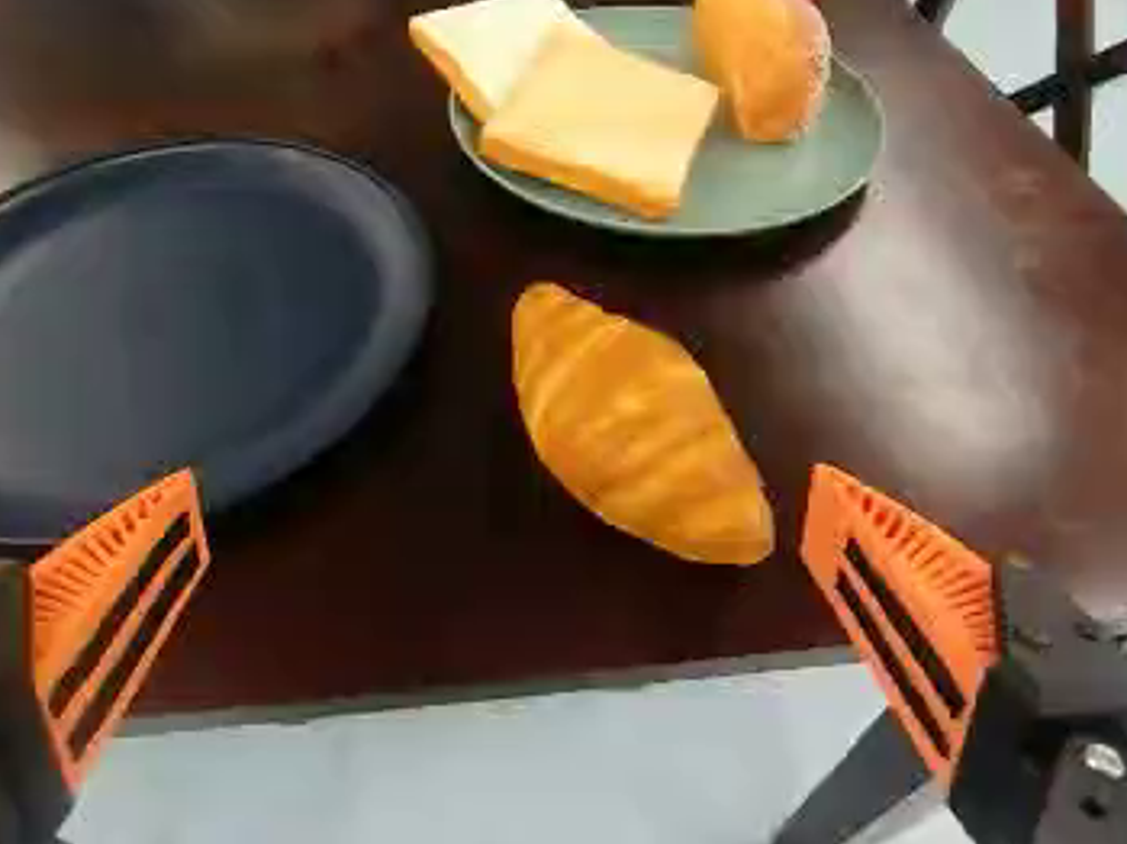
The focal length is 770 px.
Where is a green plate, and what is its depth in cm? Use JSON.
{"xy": [748, 185], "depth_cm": 42.6}
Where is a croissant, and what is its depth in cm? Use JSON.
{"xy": [626, 420], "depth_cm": 26.8}
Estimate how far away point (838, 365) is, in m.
0.339
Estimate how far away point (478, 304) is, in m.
0.367
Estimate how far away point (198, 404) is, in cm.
31.7
